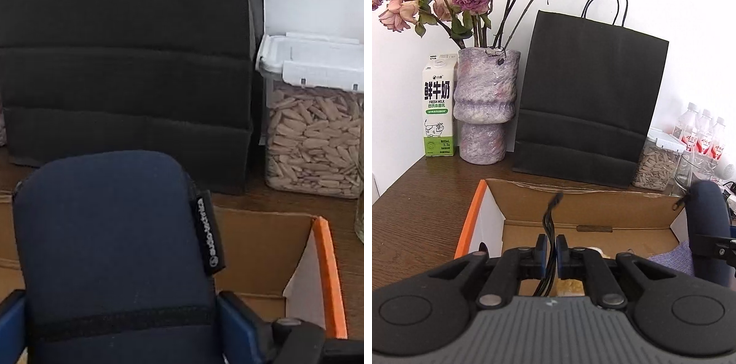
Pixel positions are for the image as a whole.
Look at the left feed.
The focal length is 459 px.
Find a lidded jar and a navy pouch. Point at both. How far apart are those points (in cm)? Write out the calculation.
Lidded jar: at (314, 128), depth ≈ 35.9 cm
Navy pouch: at (117, 251), depth ≈ 12.9 cm
Offset across the image ≈ 17.5 cm
Depth offset = 35.9 − 12.9 = 23.0 cm
Straight-line distance = √(offset across the image² + depth offset²) = √(17.5² + 23.0²) = 28.9 cm
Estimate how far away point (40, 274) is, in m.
0.130
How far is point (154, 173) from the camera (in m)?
0.144
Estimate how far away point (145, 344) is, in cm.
11.4
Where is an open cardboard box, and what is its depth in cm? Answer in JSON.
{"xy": [326, 270], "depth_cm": 21.3}
